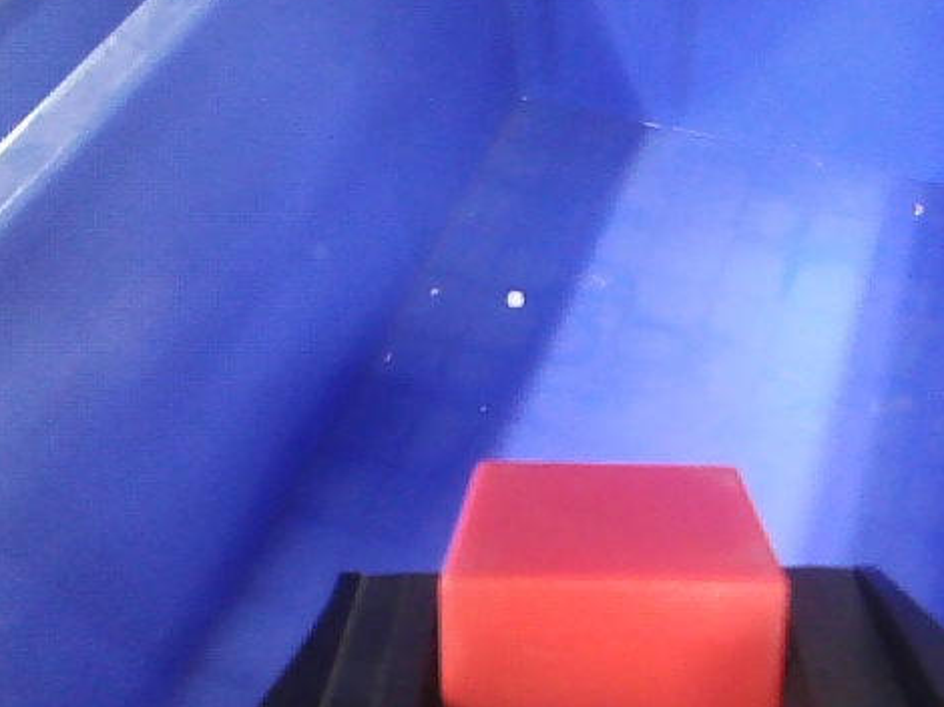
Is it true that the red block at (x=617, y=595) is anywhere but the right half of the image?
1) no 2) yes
1) no

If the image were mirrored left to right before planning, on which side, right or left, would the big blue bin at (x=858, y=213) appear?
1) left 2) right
1) left

